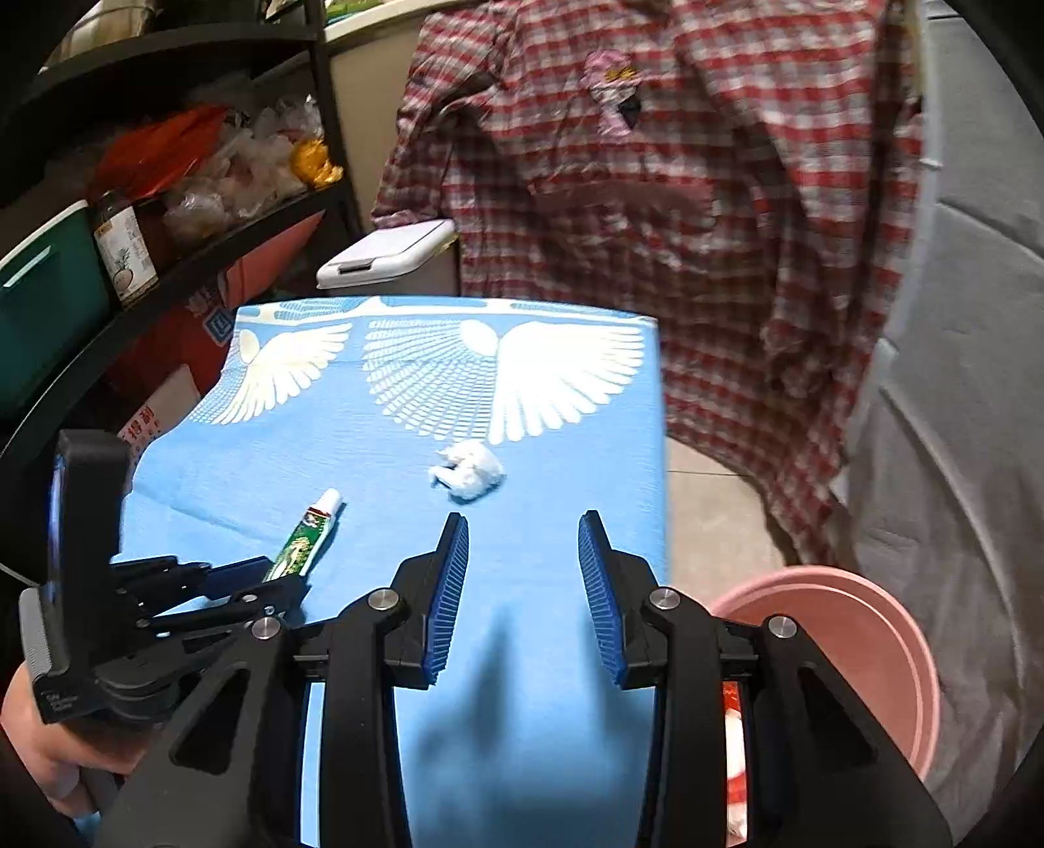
which direction in depth does the plaid shirt at column 705, row 166 travel to get to the white tissue at column 469, row 469: farther from the camera or closer to it?
Answer: closer
Which way, left or right, should the plaid shirt at column 705, row 166 be dragged across the image to reach the white tissue at column 469, row 469?
Answer: left
Is the white tissue at column 469, row 469 wider than what fits between fingers that open to 2 centimetres?
Answer: Yes
Within the camera frame, is the white tissue at column 469, row 469 situated up or down from the plaid shirt at column 705, row 166?
Answer: down
